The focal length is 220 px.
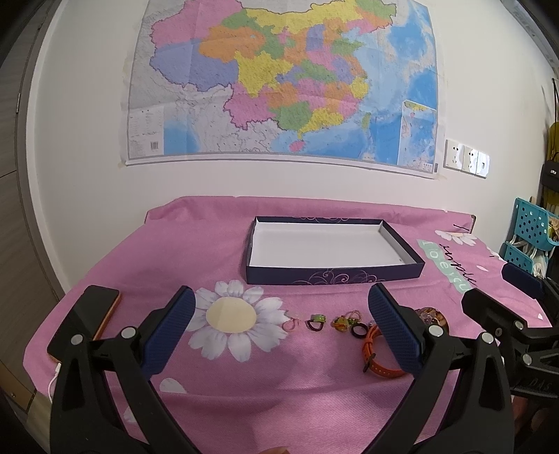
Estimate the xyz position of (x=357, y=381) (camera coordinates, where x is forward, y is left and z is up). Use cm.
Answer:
(16.2, -7.6, -15.5)

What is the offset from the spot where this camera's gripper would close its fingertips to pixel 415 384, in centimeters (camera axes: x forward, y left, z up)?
(-9.0, -4.0, -1.2)

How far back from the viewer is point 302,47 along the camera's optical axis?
392 millimetres

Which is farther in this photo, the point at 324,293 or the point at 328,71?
the point at 328,71

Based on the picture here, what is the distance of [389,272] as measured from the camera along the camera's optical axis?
1.000ft

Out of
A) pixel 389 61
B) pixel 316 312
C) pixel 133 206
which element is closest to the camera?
pixel 316 312

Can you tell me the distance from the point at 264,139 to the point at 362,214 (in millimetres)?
316

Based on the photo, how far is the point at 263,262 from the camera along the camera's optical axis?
35.5 cm

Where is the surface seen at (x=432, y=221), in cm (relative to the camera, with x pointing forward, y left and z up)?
(54.3, -46.8, 1.2)

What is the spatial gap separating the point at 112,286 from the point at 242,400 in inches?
10.26

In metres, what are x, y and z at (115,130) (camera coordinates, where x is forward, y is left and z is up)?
(0.465, 0.508, 0.293)

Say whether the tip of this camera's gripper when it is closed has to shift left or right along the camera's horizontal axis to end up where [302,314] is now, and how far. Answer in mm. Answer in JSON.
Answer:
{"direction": "right", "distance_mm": 27}

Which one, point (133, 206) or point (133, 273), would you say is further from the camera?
point (133, 206)

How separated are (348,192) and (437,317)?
396mm

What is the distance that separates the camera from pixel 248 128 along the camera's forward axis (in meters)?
0.48

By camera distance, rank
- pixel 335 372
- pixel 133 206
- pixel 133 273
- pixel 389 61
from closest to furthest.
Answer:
1. pixel 335 372
2. pixel 133 273
3. pixel 389 61
4. pixel 133 206

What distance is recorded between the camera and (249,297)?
0.911 ft

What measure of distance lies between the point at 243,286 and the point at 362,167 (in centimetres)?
41.9

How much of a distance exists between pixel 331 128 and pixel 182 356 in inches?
20.96

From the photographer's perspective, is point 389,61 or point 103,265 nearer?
point 103,265

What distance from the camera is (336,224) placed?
18.50 inches

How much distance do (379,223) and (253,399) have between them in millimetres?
449

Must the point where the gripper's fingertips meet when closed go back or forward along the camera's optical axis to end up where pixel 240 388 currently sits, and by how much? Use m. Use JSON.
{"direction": "forward", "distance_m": 0.025}

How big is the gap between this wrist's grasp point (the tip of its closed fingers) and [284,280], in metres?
0.18

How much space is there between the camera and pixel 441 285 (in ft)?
0.95

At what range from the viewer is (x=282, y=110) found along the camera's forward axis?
18.28 inches

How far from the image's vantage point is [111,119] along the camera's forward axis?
0.45 metres
